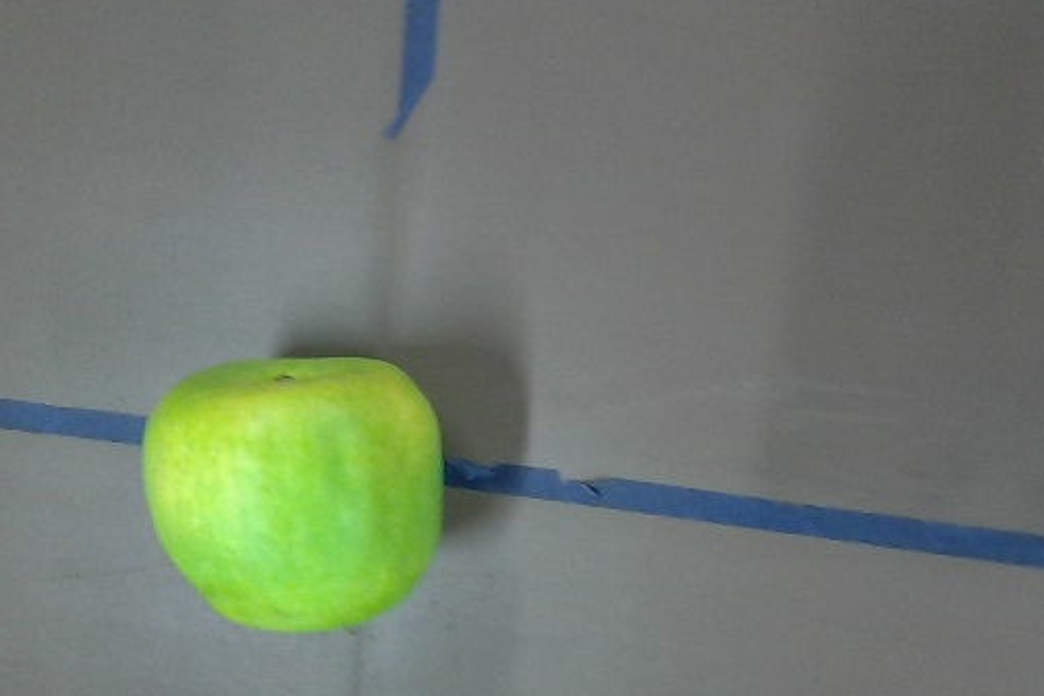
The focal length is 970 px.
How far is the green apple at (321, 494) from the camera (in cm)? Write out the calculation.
Physical span: about 7.5 cm
Edge pixels: (146, 494), (441, 494)
Span in the image = 441 - 146 = 295 px
Depth = focal length * physical span / span in the image = 970 * 7.5 / 295 = 24.7 cm
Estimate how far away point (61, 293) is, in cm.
29.9
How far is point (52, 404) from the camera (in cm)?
30.7
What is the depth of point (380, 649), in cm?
30.9
